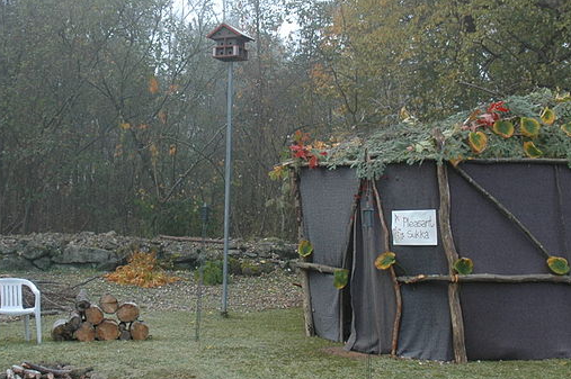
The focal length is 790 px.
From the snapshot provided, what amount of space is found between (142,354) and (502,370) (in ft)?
9.87

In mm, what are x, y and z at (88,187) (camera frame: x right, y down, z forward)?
(-3635, -37, 14503)

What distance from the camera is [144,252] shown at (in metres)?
12.4

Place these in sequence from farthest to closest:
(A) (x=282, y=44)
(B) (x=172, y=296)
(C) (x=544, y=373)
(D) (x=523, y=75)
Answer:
(A) (x=282, y=44)
(D) (x=523, y=75)
(B) (x=172, y=296)
(C) (x=544, y=373)

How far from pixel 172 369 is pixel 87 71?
9.20 m

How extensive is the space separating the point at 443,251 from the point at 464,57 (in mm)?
6210

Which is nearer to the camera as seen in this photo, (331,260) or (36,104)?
(331,260)

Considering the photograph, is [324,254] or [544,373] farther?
[324,254]

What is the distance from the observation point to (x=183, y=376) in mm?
5945

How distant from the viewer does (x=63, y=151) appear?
46.2ft

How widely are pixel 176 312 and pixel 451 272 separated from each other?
4.19 m

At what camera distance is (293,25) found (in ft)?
52.6

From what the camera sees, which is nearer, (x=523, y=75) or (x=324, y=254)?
(x=324, y=254)

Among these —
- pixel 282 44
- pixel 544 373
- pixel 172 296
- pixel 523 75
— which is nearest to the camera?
pixel 544 373

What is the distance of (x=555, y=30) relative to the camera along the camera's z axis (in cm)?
1256

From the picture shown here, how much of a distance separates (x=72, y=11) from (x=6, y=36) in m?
1.23

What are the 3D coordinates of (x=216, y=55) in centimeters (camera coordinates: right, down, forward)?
(-74, -143, 852)

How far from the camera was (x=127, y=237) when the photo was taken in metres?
13.2

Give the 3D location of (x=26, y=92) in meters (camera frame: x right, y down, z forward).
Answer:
(-4.57, -1.70, 13.91)

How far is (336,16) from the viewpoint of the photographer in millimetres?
14705

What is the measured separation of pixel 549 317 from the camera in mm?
6707

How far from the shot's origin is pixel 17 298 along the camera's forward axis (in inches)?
300

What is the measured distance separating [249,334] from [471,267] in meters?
2.60
